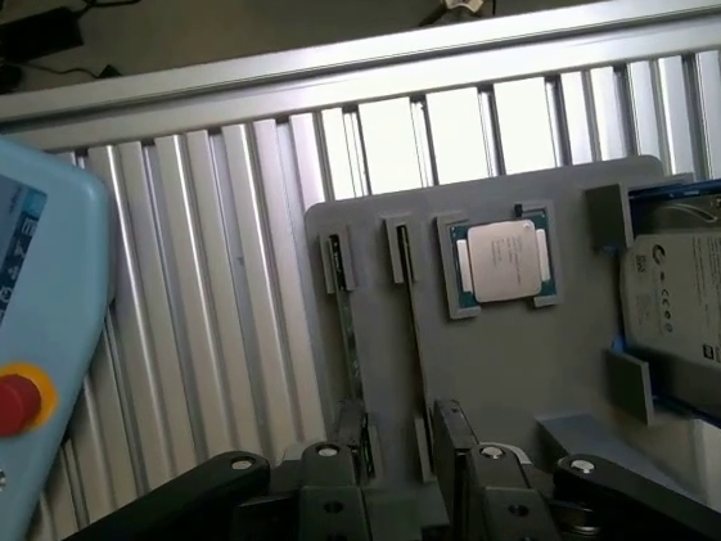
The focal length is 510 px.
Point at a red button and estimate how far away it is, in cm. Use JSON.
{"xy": [4, 404], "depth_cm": 24.7}
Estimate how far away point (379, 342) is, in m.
0.296
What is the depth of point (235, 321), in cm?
30.4
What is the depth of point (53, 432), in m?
0.271
